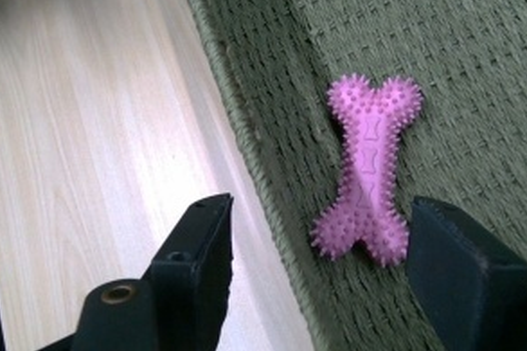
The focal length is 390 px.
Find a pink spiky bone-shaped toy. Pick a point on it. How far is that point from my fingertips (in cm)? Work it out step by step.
Where the fingertips would meet: pixel (312, 217), depth ≈ 11.2 cm
Pink spiky bone-shaped toy: pixel (376, 112), depth ≈ 23.7 cm
Forward = object depth - fingertip depth = 23.7 - 11.2 = 12.5 cm
Right of the fingertips ≈ 4.9 cm
Down from the fingertips ≈ -5.6 cm
Distance = sqrt(forward^2 + right^2 + down^2) = sqrt(12.5^2 + 4.9^2 + (-5.6)^2) = 14.5 cm
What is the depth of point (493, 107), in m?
0.252
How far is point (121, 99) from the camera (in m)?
0.317
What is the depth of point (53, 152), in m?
0.319
